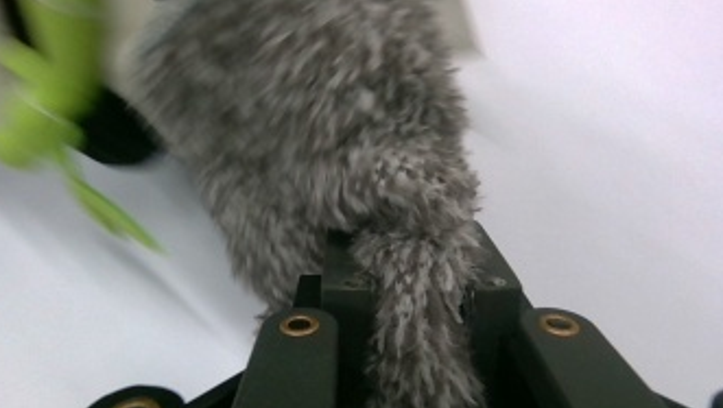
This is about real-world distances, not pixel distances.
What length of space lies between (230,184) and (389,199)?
1.43 inches

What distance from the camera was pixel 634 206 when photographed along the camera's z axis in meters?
0.189

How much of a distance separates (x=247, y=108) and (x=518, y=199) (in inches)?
5.34

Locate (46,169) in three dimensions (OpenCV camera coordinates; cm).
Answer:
(-16.2, -1.8, 24.4)

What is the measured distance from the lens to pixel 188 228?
0.216 m

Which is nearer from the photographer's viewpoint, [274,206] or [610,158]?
[274,206]

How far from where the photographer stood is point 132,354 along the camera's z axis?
193 millimetres

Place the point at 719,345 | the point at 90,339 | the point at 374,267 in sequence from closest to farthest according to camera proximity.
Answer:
the point at 374,267
the point at 719,345
the point at 90,339

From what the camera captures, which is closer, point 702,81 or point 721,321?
point 721,321

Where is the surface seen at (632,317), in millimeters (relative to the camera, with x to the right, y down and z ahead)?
(99, 41, 171)

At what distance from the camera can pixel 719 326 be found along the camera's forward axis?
165 mm

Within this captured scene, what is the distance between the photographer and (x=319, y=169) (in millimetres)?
91

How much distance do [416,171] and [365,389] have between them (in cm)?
3.7

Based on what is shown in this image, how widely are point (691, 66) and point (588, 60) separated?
0.141 feet

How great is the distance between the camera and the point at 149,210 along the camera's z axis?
0.733 feet

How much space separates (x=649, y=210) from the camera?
187mm

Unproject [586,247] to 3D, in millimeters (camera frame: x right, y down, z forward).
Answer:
(88, 17, 184)

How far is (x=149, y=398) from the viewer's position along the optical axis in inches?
2.32

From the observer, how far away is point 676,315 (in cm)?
16.9

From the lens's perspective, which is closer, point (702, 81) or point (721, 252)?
point (721, 252)

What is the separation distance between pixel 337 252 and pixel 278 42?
4.2cm

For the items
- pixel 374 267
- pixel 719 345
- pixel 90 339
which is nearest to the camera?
pixel 374 267

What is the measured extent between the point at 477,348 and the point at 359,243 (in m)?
0.027
